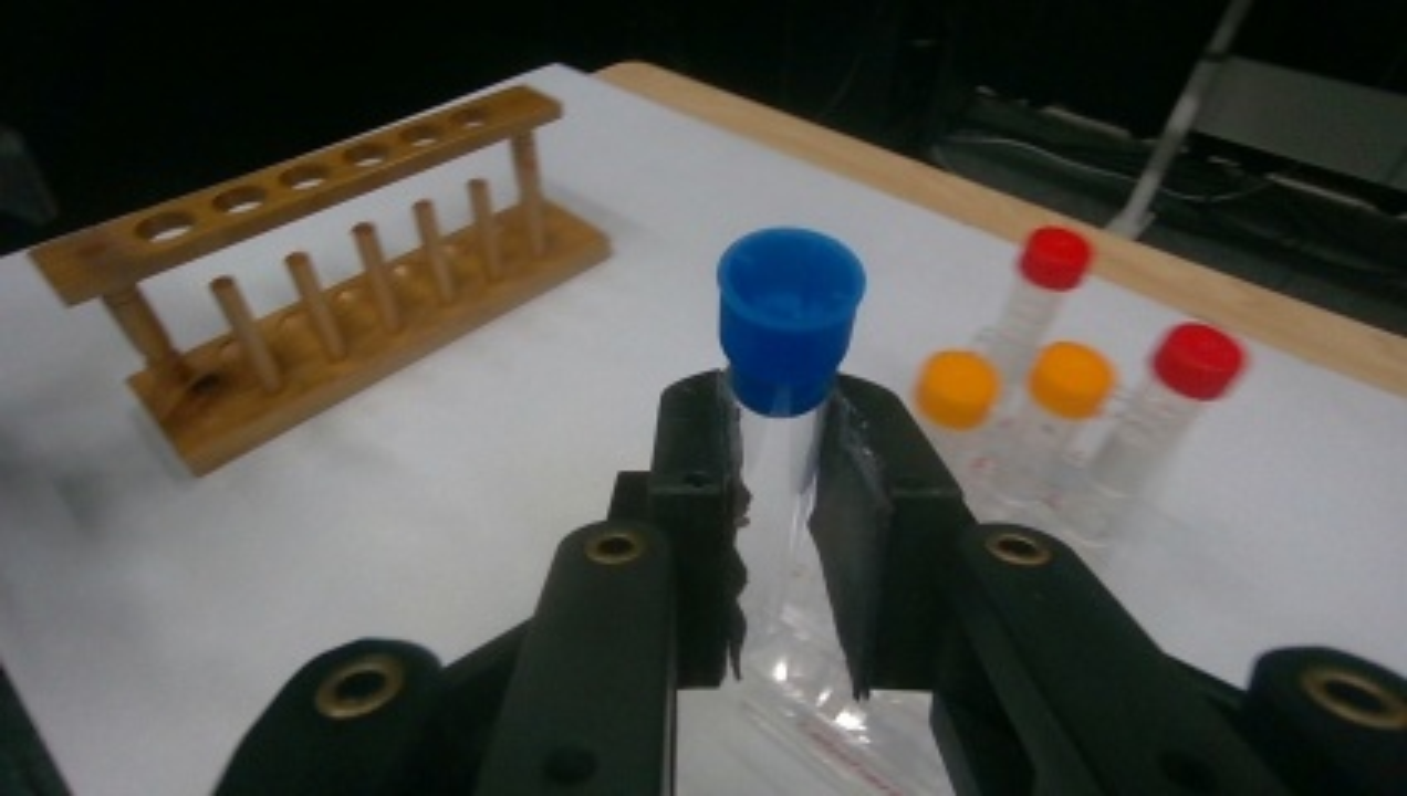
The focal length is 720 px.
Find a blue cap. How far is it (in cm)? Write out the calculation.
Pixel: (788, 270)
Endpoints: (721, 323), (851, 323)
Span in pixels = 851 − 721 = 130 px
Real span ≈ 1.2 cm
Distance from the camera = focal length × real span / span in pixels = 720 × 1.2 / 130 = 6.6 cm
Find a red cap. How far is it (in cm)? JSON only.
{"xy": [1199, 356], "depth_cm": 19.0}
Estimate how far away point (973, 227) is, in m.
0.508
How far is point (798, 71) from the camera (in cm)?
154.9
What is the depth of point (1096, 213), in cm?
172.6
